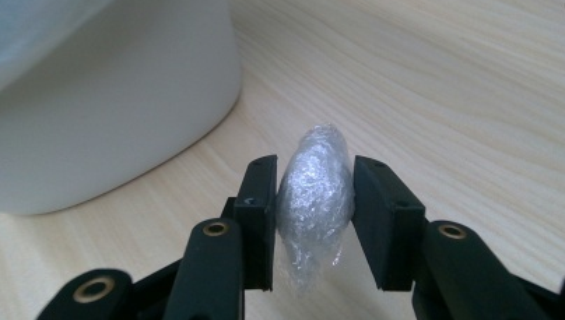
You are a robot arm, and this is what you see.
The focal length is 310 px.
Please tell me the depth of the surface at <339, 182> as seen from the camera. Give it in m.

0.091 m

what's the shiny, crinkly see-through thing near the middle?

it looks like a scrunched-up wad of clear plastic.

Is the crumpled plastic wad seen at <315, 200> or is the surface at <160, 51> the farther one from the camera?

The surface at <160, 51>

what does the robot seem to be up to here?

it seems to be picking up a bit of plastic trash, maybe to drop it in the bin next to it.

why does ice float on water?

ice is less dense than liquid water because water expands when it freezes.

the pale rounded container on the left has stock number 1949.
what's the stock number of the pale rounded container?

it's 1949

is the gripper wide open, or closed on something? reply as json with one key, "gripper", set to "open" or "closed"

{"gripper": "closed"}

